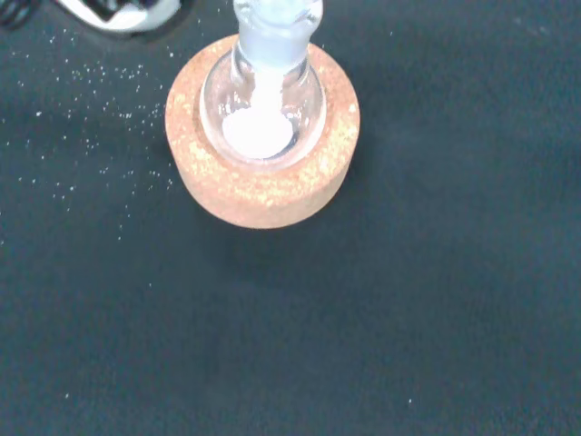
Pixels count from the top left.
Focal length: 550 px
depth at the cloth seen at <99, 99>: 10.1 in.
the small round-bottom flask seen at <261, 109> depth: 8.2 in.
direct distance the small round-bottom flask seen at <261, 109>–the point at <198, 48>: 3.1 in.
